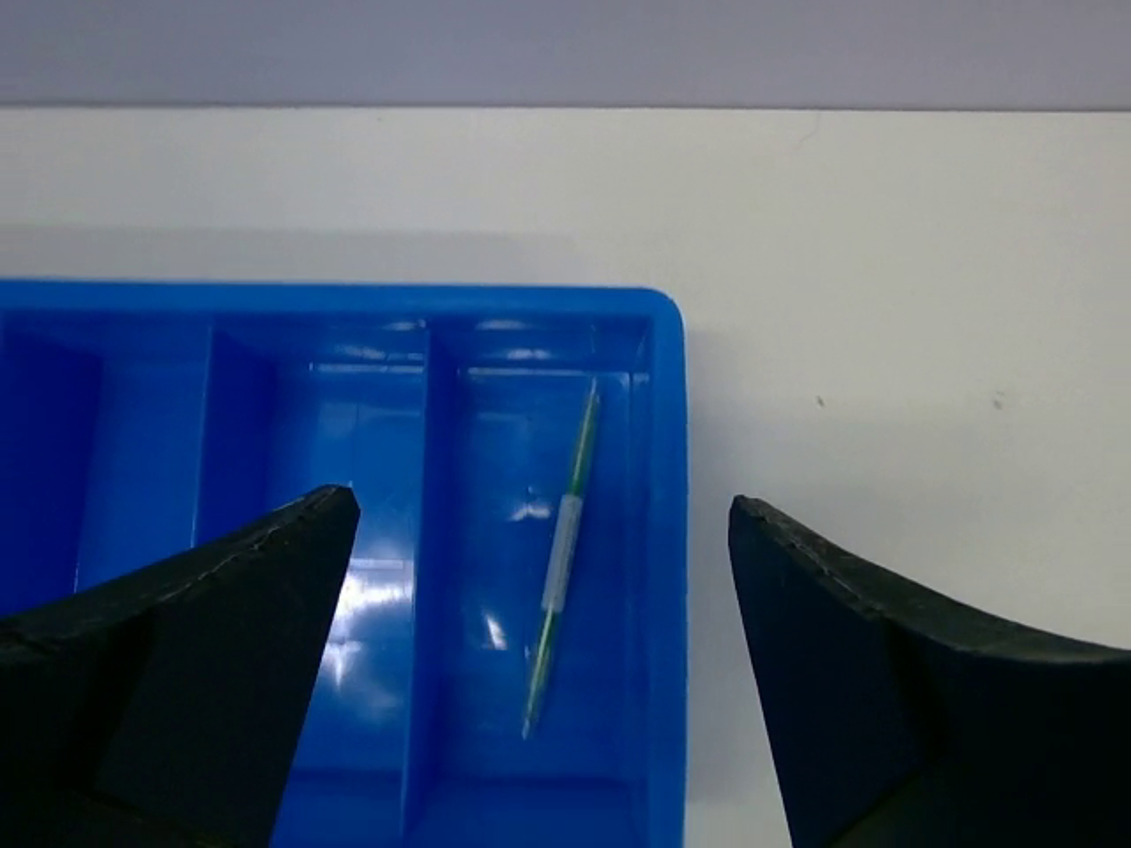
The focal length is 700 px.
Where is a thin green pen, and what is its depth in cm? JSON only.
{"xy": [568, 525], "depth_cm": 30.0}
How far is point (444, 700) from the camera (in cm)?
29.4
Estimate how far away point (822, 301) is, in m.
0.32
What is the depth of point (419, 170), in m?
0.34
